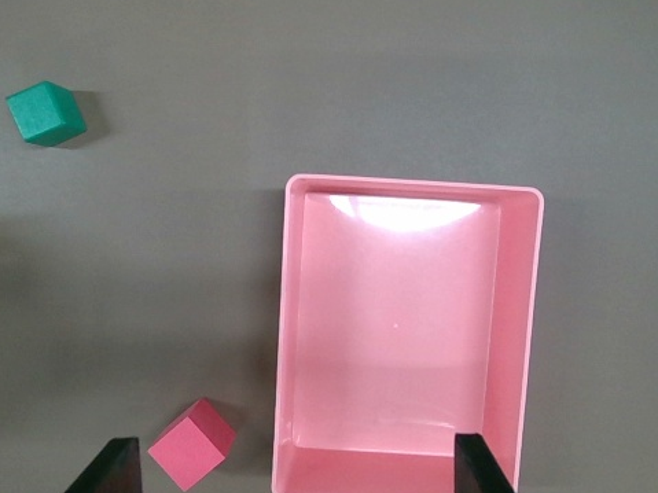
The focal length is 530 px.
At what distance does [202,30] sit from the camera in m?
0.582

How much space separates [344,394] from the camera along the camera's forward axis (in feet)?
1.993

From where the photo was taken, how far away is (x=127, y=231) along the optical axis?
0.603m

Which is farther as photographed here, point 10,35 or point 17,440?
point 17,440

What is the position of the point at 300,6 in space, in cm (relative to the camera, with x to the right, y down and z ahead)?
(-3.1, -26.1, 57.7)

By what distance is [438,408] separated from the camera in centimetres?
60.5

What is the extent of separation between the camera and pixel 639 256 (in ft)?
1.922

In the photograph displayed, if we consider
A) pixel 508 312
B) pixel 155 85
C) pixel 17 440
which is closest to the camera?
pixel 508 312

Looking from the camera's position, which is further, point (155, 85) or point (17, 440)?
point (17, 440)

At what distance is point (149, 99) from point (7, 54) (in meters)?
0.167

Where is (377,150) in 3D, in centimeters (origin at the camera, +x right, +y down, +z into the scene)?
(5.3, -10.6, 58.7)

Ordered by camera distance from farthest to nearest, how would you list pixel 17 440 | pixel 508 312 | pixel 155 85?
pixel 17 440, pixel 155 85, pixel 508 312

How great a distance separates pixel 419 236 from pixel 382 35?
22.3 cm

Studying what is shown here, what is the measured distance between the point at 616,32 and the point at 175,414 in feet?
2.137

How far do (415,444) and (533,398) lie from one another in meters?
0.145

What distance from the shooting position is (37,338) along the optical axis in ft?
2.023

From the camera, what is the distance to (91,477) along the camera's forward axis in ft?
0.410

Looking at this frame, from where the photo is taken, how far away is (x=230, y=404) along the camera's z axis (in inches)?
24.22

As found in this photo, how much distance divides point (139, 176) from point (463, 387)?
1.435 feet

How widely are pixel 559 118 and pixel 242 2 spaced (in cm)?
36.9

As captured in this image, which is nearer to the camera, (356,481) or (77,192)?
(356,481)

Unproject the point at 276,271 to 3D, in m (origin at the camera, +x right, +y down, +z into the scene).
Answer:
(-0.059, 0.028, 0.601)

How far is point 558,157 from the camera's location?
581mm
